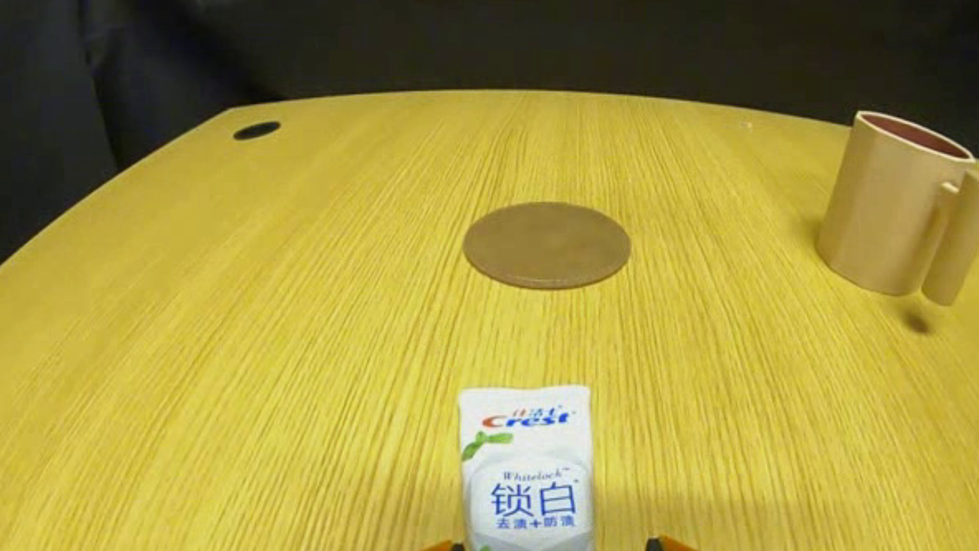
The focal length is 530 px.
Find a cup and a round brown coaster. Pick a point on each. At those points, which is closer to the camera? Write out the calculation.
Cup: at (888, 204), depth ≈ 24.3 cm
Round brown coaster: at (546, 244), depth ≈ 29.7 cm
Comparison: 24.3 < 29.7
Closer: cup
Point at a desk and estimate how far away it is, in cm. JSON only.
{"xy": [171, 394], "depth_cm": 19.2}
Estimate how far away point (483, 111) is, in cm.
52.2
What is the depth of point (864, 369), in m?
0.23
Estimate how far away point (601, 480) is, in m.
0.18
